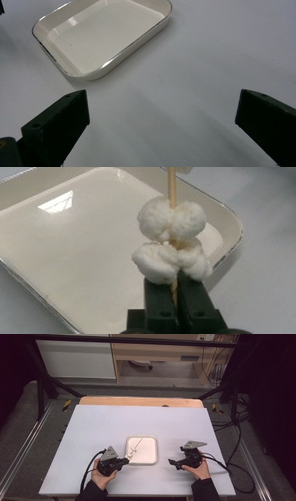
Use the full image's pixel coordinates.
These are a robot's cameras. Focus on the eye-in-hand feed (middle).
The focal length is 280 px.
Query: is the loaded skewer near (172,219) further away than 14 centimetres from cam
1. Yes
2. No
Result: 2. No
Query: which is deeper pixel (10,180) or pixel (274,223)
1. pixel (274,223)
2. pixel (10,180)
Result: 1. pixel (274,223)
Query: Looking at this photo, what's the depth of pixel (239,234)?
1. 20.6 centimetres
2. 30.1 centimetres
Result: 1. 20.6 centimetres
Query: Tell me: pixel (191,292) or pixel (282,175), which is nearer the camera?
1. pixel (282,175)
2. pixel (191,292)
Result: 2. pixel (191,292)
Query: Pixel (209,210): less than 40 centimetres from camera?
1. No
2. Yes
Result: 2. Yes
Query: camera to pixel (245,192) distance pls
1. 52.5 centimetres
2. 27.9 centimetres
Result: 2. 27.9 centimetres
